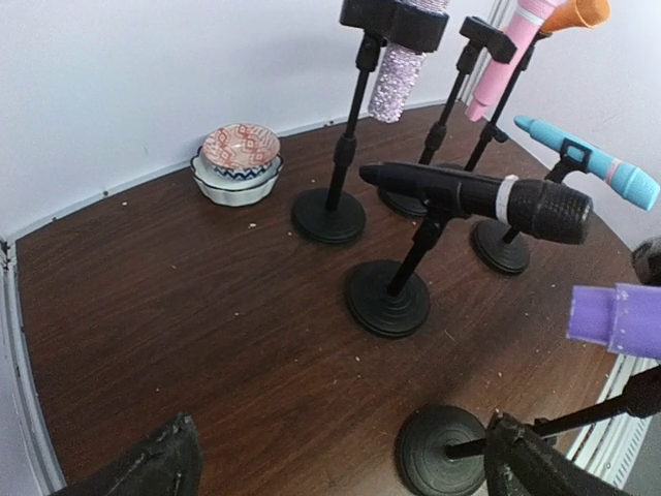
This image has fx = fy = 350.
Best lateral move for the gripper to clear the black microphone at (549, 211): left.
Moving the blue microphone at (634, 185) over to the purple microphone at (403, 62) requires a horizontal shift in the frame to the left.
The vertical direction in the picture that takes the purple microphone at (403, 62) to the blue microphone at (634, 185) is down.
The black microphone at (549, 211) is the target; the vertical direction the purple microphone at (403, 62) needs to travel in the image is down.
